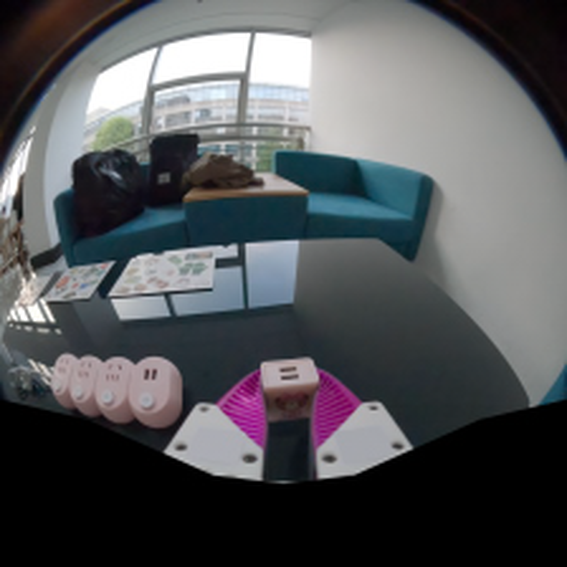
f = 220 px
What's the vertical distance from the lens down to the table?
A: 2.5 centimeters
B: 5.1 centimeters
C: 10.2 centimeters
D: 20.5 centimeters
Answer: D
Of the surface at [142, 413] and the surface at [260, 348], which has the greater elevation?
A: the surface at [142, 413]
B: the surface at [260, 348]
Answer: A
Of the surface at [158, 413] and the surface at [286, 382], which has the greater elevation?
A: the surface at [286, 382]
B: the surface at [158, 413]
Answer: A
